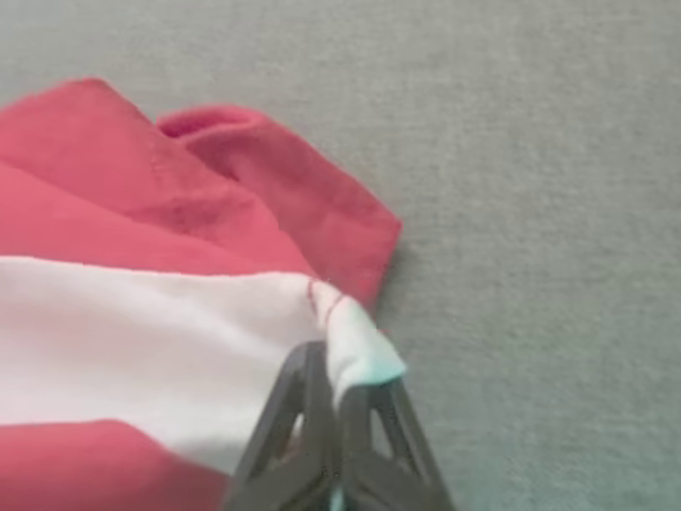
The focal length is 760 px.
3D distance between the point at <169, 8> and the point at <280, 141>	162mm
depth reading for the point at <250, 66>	259mm
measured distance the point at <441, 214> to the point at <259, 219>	58mm
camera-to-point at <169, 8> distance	304mm
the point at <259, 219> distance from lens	155mm
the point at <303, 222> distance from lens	170mm
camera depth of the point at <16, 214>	155mm
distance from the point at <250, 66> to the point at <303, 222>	108mm
